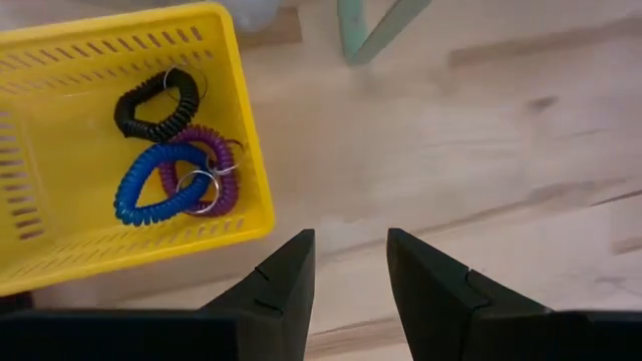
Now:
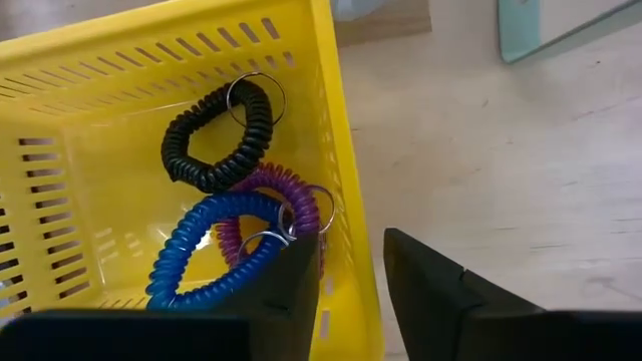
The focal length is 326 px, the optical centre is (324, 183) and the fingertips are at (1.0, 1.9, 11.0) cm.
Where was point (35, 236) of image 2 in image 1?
out of view
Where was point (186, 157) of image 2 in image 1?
[134, 120]
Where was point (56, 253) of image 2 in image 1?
[16, 203]
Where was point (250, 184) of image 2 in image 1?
[183, 138]
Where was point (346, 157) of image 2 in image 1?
[250, 123]
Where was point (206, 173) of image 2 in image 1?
[154, 128]
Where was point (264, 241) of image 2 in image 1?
[196, 177]
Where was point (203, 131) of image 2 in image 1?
[143, 105]
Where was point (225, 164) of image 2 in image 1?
[168, 121]
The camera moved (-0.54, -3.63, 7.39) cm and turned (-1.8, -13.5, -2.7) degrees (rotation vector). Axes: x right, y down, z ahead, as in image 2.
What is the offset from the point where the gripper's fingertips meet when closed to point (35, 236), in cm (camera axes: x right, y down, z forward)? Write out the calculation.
Same point in image 1: out of view, so can't triangulate
Depth ≈ 14.6 cm
Right of the camera ≈ -13.1 cm
Down from the camera ≈ 2.4 cm
From the fingertips = (right, down, depth) - fingertips = (-13.1, 2.4, 14.6) - (1.0, 1.9, 11.0) = (-14.1, 0.5, 3.6) cm
Would the fingertips close on that exact spot? no
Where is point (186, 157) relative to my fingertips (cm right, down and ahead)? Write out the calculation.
Same point in image 1: (134, 120)
Lens distortion: small
With the camera's turn undone = (134, 120) rotated by (1.8, 13.5, 2.7) degrees = (228, 110)
Shift in y = 110 - 157 = -47 px
Pixels from centre = 110 - 183 = -73 px
Depth = (focal length × move down - pixels from centre × move ahead) / shift = (326 × (-3.63) - (-73) × 7.39) / (-47) = (-1183.38 - (-539.47)) / (-47) = -643.91 / (-47) = 13.7 cm
Right of the camera = (x - centre x) × depth / focal length = (186 - 324) × 13.7 / 326 = -5.8 cm
Down from the camera = (y - centre y) × depth / focal length = (157 - 183) × 13.7 / 326 = -1.1 cm
From the fingertips = (right, down, depth) - fingertips = (-5.8, -1.1, 13.7) - (1.0, 1.9, 11.0) = (-6.8, -3.0, 2.7) cm
Would the fingertips close on that exact spot? no
